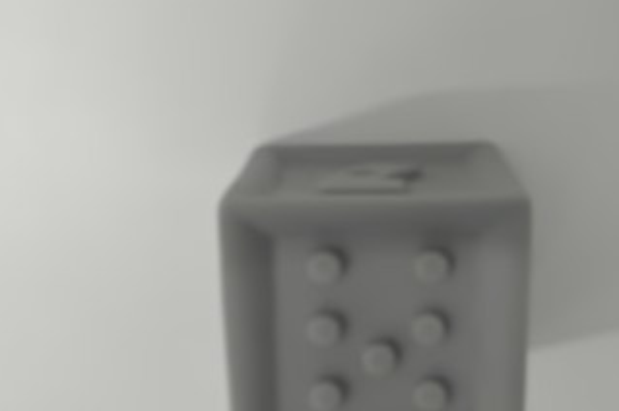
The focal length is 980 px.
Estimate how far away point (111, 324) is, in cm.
23.5
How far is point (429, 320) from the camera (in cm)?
18.0
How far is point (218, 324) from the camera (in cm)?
23.4
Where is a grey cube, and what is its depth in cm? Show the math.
Pixel: (375, 260)
Edge pixels: (226, 306), (526, 306)
Span in the image = 526 - 226 = 300 px
Actual span ≈ 5.4 cm
Distance = focal length * actual span / span in the image = 980 * 5.4 / 300 = 17.6 cm
